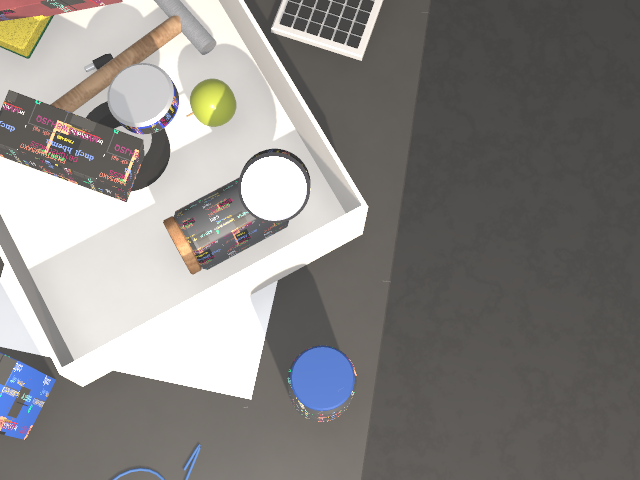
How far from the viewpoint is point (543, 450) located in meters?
2.079

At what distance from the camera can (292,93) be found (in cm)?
120.9

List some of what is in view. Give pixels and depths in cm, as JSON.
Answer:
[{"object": "can", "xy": [274, 186], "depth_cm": 115.4}, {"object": "box", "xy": [69, 146], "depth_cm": 114.0}]

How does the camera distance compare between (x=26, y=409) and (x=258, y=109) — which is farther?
(x=258, y=109)

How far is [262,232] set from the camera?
3.979 feet

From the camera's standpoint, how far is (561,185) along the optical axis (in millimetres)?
2233

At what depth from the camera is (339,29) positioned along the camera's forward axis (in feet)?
4.385

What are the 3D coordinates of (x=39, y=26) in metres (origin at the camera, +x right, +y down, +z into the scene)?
(-0.374, -0.285, 1.319)

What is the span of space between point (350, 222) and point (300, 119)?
0.514ft

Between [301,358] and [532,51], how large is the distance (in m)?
1.439

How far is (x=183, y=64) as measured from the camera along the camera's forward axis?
4.371 ft

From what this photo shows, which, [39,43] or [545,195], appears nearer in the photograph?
[39,43]

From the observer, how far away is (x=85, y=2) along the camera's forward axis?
128.5cm

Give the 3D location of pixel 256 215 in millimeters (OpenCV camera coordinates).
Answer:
(-75, -29, 1163)

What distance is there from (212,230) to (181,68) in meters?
0.268

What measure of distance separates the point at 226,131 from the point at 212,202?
0.146 meters

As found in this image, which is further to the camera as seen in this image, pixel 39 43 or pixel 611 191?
pixel 611 191

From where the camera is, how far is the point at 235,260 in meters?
1.262
